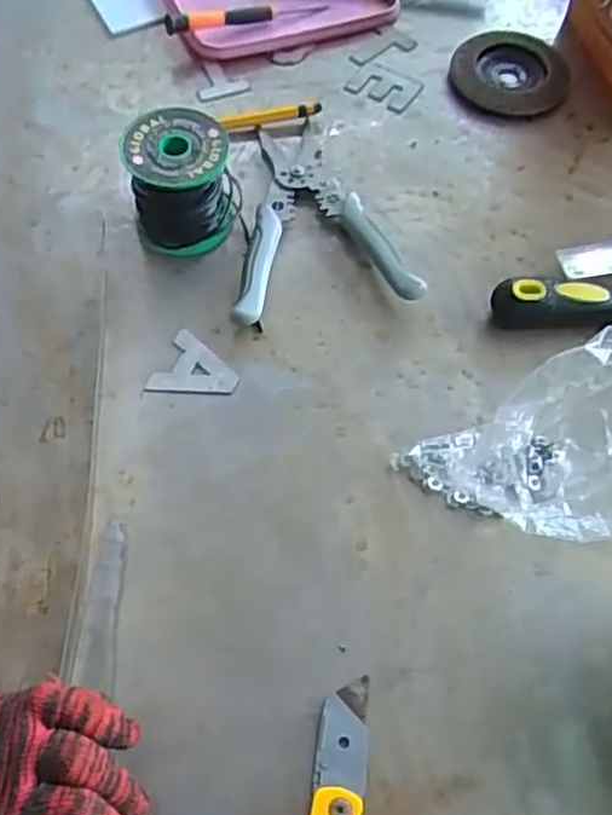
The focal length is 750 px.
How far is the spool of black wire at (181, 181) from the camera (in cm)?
52.2
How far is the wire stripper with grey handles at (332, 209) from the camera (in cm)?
54.2
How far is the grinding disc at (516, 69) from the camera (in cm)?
61.8
